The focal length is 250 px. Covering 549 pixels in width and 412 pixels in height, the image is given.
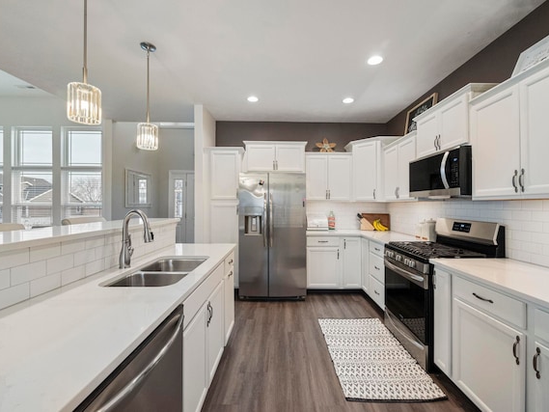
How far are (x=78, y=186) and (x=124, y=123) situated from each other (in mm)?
1755

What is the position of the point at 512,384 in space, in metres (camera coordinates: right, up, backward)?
(1.23, -0.92, -1.24)

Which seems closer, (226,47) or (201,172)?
(226,47)

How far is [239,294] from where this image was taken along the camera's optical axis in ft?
11.3

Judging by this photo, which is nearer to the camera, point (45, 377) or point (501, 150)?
point (45, 377)

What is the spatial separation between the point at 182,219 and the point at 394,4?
6.36m

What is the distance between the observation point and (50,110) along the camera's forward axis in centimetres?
485

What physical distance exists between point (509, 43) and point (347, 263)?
2870 millimetres

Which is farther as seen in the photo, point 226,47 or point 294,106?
point 294,106

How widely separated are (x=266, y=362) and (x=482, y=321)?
62.8 inches

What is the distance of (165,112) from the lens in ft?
13.0

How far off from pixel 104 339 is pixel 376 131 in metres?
4.57

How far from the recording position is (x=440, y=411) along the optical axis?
1.59 metres

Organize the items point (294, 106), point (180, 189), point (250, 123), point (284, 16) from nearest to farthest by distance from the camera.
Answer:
point (284, 16), point (294, 106), point (250, 123), point (180, 189)

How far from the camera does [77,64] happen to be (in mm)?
2636

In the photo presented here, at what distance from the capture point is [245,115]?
397cm

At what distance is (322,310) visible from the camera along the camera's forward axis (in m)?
3.13

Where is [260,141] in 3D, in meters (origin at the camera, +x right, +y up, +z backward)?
(-0.22, 1.01, -3.84)

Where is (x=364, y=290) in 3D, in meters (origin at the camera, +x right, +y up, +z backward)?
(1.29, -1.22, -3.49)

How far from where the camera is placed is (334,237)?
12.0 ft

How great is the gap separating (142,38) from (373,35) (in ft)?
6.50

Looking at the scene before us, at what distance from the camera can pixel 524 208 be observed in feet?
5.85

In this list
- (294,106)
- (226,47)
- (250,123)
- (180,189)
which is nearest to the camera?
(226,47)
